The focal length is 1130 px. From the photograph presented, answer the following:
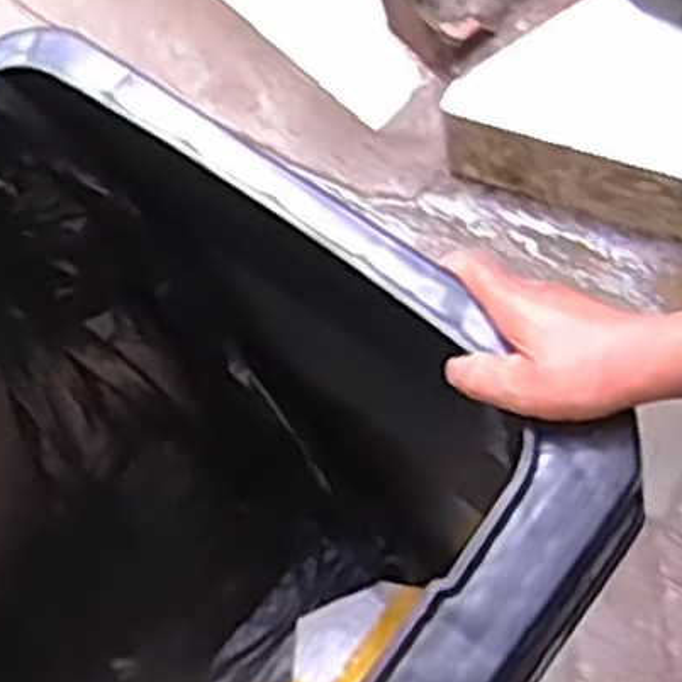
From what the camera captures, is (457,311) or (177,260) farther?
(177,260)

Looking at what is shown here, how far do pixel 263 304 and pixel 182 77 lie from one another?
3.423 ft

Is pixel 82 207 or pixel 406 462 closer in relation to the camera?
pixel 82 207

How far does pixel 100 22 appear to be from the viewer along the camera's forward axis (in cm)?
181.9

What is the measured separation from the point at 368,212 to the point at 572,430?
1.10 metres

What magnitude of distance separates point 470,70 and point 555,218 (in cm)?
23.8

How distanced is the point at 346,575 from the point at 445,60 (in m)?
0.78

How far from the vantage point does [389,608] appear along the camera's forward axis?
116.8cm

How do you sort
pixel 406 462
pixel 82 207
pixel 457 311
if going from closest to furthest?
pixel 457 311
pixel 82 207
pixel 406 462

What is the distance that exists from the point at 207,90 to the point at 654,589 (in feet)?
3.20

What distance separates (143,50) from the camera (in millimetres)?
1796

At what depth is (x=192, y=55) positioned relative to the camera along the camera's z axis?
1.76 meters

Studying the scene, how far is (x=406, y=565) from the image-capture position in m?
1.16

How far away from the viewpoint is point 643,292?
1.51 meters

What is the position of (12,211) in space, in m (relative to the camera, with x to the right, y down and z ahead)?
(-0.214, -0.087, 0.777)

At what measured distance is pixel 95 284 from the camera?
0.91 metres

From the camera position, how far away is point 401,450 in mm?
862

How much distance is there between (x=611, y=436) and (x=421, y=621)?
4.89 inches

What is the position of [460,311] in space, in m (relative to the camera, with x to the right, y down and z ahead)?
(0.063, -0.016, 0.591)

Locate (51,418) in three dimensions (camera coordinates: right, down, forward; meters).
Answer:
(-0.240, 0.062, 1.006)

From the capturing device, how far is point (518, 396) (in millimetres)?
537

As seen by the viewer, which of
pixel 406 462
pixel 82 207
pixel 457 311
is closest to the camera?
pixel 457 311
